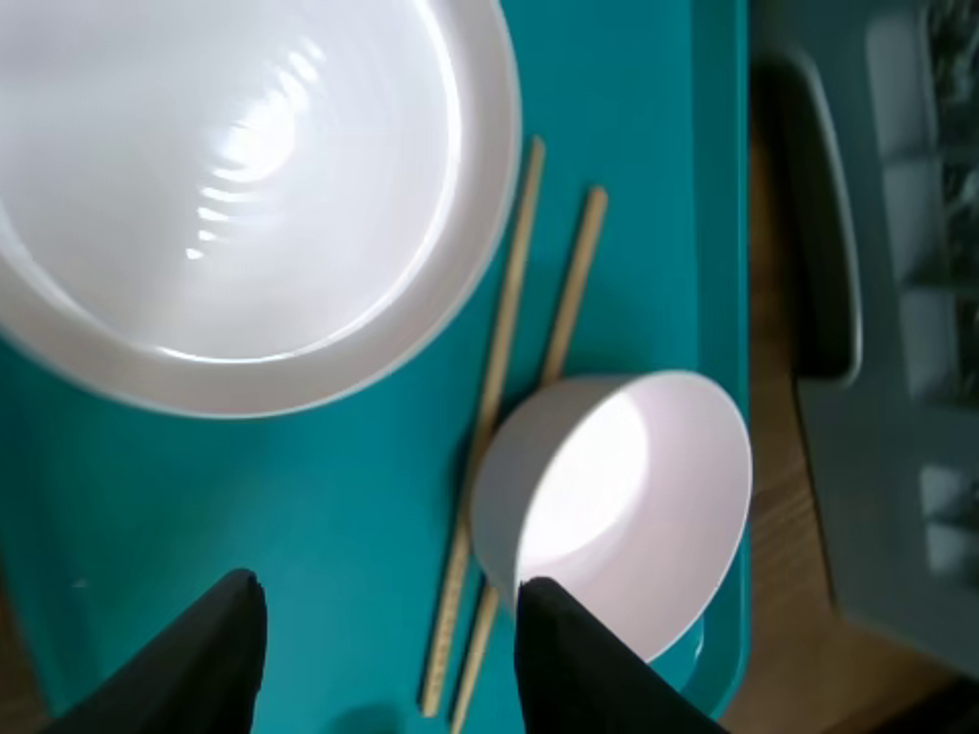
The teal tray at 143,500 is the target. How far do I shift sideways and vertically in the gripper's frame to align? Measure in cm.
8.7 centimetres left, 7.1 centimetres down.
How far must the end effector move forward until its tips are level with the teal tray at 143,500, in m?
0.116 metres.
